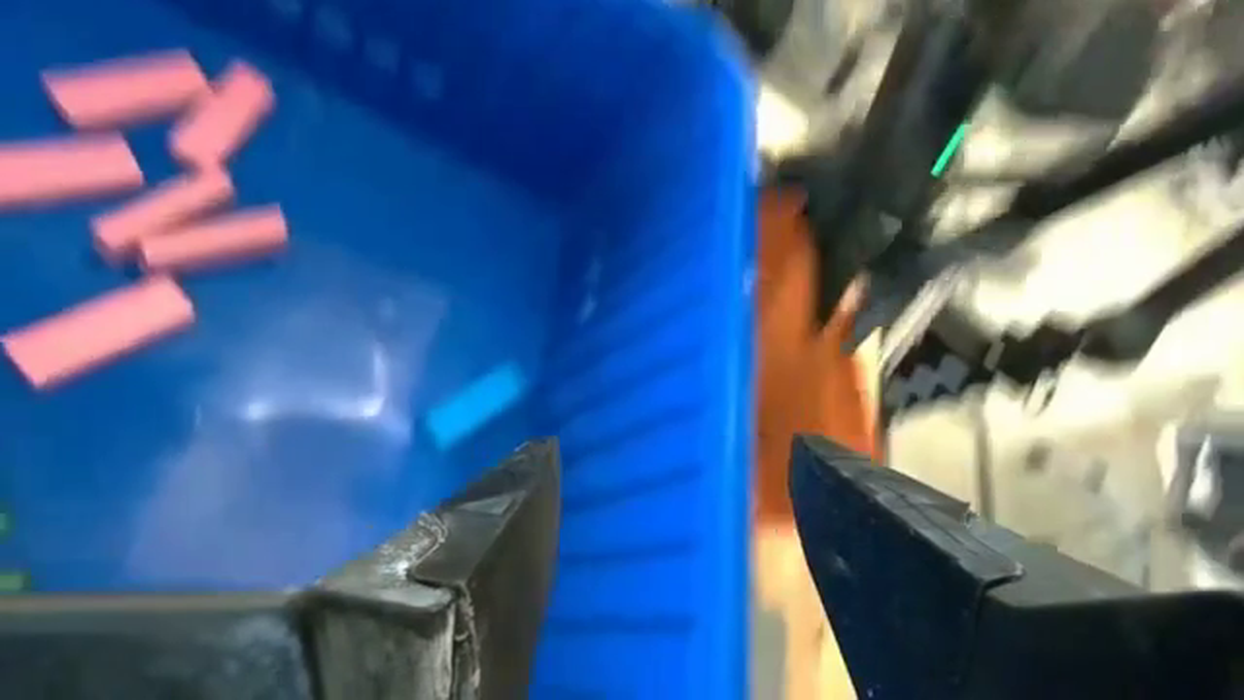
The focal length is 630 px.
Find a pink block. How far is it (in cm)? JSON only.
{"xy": [109, 327], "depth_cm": 31.0}
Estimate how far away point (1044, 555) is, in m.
0.065
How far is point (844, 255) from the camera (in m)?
0.424
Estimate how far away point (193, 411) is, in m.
0.329
